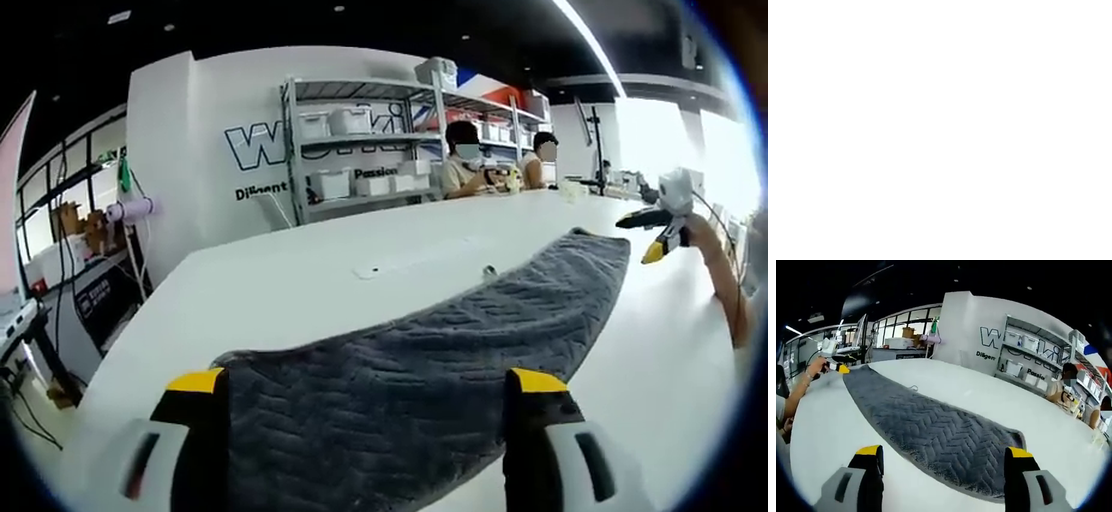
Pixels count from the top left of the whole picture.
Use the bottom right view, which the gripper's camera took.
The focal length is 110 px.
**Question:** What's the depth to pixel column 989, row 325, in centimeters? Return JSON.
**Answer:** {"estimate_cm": 228}

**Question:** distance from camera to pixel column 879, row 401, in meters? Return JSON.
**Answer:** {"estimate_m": 0.26}

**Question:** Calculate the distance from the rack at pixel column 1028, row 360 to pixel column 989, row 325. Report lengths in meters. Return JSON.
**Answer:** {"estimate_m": 1.33}

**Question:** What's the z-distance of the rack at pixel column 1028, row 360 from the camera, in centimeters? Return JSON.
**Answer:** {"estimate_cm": 209}

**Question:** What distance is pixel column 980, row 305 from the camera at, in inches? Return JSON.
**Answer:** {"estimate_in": 85}

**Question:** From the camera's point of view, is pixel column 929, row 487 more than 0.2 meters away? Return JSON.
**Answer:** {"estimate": false}

